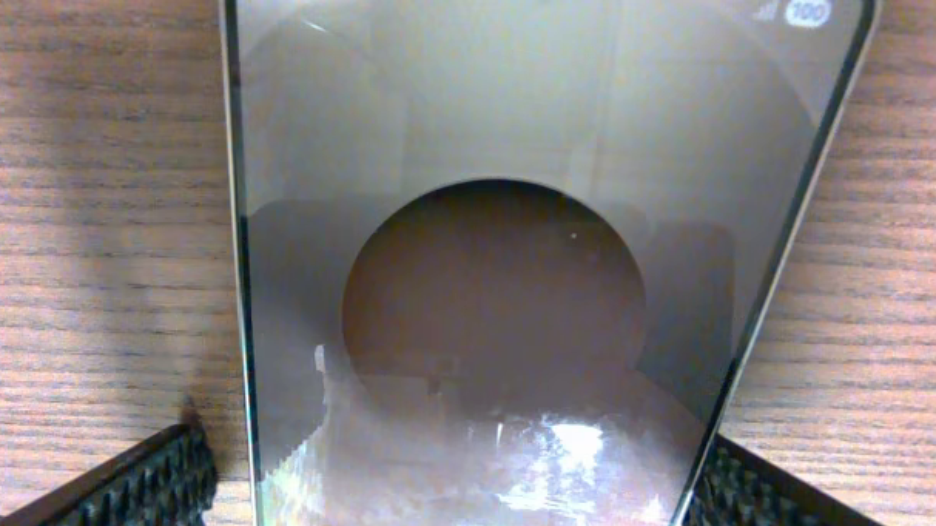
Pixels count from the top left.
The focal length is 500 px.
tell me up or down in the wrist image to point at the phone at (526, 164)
Up
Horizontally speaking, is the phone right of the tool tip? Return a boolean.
True
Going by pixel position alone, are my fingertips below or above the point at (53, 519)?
Above
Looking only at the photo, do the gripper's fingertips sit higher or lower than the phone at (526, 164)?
Lower
